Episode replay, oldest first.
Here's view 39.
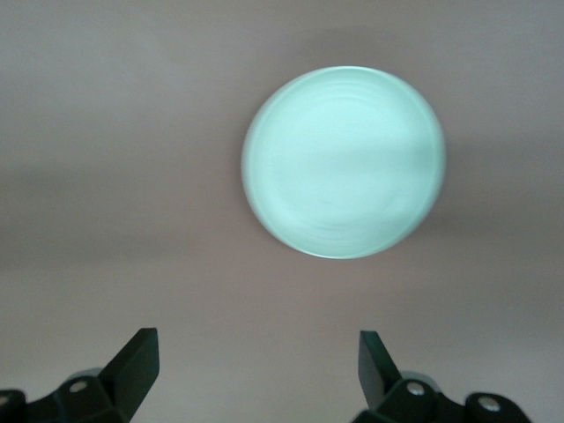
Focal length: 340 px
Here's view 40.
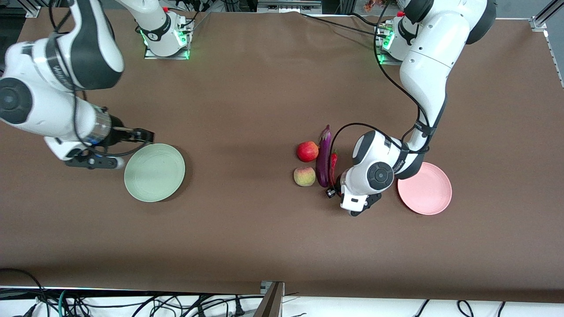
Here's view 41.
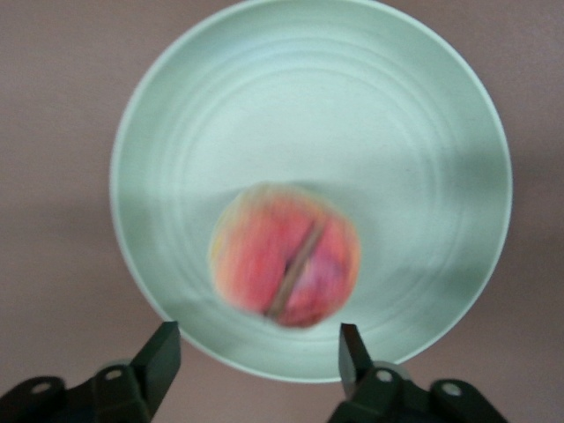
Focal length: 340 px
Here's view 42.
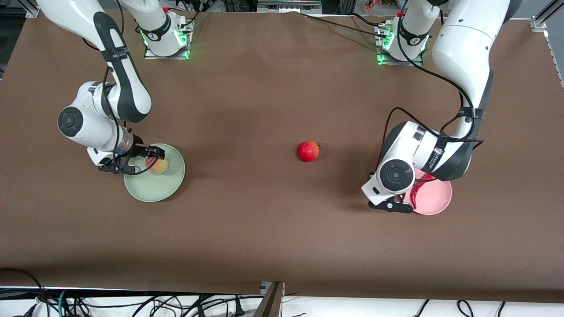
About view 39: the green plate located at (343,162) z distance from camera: 410 mm.
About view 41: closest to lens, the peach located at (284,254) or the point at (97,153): The peach located at (284,254).
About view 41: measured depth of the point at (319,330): 229 mm.
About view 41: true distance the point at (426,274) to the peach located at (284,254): 99 mm.
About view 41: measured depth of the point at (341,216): 204 mm.
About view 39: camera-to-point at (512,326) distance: 474 mm.
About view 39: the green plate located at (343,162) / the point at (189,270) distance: 252 mm.
